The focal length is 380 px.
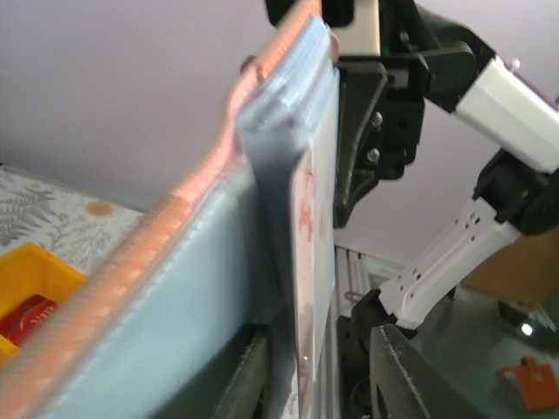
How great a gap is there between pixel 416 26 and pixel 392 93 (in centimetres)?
8.4

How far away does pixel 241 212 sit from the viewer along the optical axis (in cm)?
7.6

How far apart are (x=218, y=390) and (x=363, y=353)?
538 millimetres

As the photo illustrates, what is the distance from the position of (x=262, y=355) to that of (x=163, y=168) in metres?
0.75

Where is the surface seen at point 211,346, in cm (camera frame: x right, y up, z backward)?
(-1.3, -2.6, -7.4)

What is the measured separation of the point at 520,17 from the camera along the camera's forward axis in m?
0.57

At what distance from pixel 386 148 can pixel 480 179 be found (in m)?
0.31

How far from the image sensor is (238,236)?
76 millimetres

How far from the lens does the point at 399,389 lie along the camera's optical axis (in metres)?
0.07

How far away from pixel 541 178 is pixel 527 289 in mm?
632

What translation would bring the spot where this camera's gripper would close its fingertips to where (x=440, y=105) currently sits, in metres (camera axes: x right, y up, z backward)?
(0.116, 0.116, -0.192)

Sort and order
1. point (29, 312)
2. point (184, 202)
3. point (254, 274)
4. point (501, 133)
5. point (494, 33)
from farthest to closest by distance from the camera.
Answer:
point (494, 33) > point (29, 312) > point (501, 133) > point (254, 274) > point (184, 202)

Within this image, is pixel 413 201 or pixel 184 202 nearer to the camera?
pixel 184 202

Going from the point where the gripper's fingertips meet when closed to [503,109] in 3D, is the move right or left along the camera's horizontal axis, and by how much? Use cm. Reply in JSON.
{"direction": "right", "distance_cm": 18.9}

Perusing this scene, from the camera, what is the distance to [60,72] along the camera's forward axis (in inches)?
27.96

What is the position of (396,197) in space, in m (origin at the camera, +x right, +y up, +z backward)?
(0.252, 0.025, -0.790)

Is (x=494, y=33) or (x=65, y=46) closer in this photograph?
(x=494, y=33)

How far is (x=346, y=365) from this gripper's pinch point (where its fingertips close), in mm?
538

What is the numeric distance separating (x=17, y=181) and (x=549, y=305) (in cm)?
297.7

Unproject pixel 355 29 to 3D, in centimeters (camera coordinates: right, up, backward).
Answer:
(3.9, 9.3, -19.1)

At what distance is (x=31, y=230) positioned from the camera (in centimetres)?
65.0

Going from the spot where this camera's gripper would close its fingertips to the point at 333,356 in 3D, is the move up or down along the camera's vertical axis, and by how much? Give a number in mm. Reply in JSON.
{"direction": "down", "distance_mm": 206}

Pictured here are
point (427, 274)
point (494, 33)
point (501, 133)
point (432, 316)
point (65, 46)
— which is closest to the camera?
point (501, 133)

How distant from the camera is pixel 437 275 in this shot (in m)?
0.47

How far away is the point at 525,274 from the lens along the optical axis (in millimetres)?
848

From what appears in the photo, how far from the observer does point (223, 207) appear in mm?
69

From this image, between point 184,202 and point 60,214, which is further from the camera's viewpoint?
point 60,214
